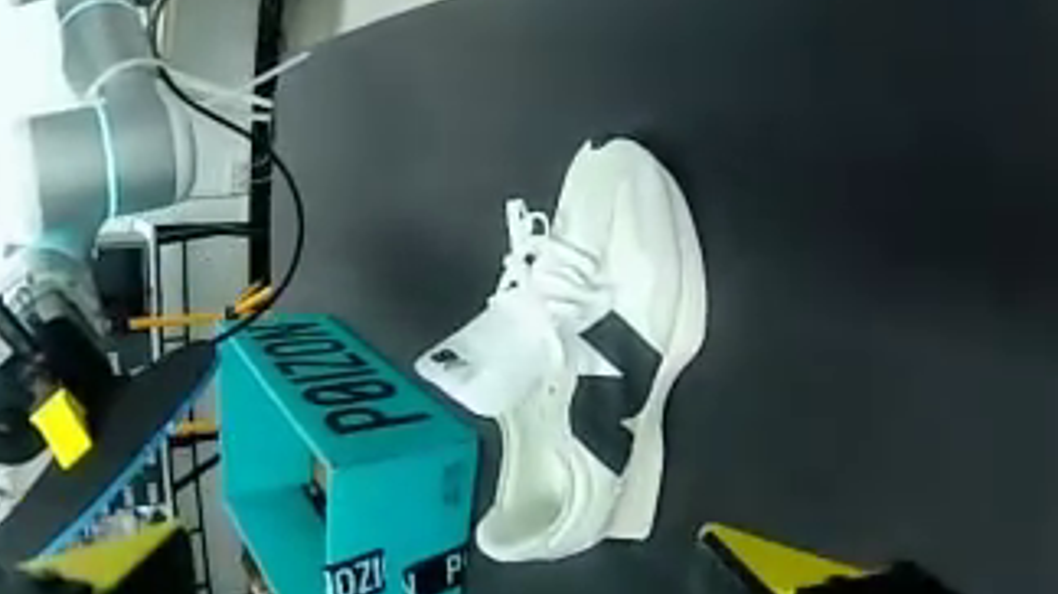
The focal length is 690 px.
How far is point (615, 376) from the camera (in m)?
0.415
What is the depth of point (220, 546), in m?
3.584
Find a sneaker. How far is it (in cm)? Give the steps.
Location: (589, 331)
Opposite edges: (503, 561), (618, 142)
Apparent size = √((618 − 503)² + (561 − 142)²) = 434 px
Actual size ≈ 28.3 cm
Distance from the camera = focal length × actual size / apparent size = 690 × 28.3 / 434 = 45.0 cm
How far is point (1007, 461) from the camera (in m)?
0.246
